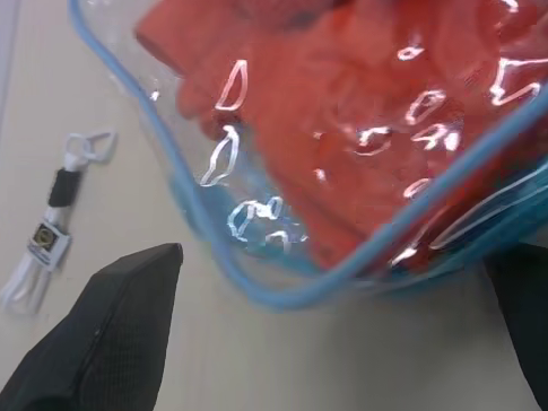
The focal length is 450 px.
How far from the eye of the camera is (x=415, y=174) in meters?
0.079

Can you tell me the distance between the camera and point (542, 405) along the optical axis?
0.076 meters

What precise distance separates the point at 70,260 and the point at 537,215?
0.291 meters

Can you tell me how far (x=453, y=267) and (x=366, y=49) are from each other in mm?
49

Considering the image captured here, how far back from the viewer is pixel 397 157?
82 mm

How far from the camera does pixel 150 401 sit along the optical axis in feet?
0.258

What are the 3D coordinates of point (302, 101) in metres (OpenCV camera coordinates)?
(0.007, -0.024, 0.105)

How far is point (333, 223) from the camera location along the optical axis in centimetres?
9.2

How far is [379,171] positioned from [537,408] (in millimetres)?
54

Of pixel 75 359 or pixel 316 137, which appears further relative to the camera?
pixel 316 137

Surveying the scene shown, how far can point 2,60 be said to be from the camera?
1.681ft

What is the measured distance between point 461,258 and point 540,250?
0.048 ft

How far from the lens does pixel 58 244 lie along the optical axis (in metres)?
0.312

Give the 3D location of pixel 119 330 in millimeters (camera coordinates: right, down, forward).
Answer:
(-24, 19, 67)

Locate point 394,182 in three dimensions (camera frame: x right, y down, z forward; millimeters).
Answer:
(22, -4, 81)

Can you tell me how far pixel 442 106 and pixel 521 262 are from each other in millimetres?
32

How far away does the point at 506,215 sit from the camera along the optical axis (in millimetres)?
73

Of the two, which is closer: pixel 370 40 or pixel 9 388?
pixel 9 388

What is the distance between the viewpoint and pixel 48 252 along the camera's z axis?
12.81 inches

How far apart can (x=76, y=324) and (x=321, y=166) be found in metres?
0.056

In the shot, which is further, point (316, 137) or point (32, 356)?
point (316, 137)
